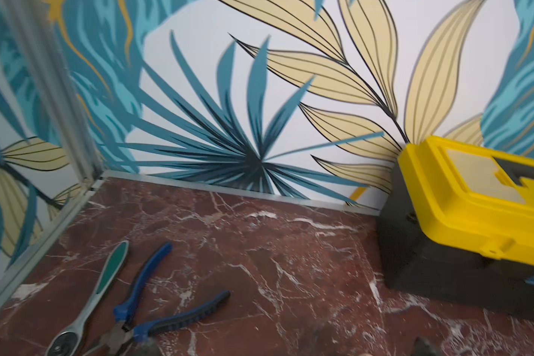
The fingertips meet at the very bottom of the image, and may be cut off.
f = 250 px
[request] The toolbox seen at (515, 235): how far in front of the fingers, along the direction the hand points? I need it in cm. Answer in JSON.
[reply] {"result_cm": 17.1}
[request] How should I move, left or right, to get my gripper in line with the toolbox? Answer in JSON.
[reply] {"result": "right"}
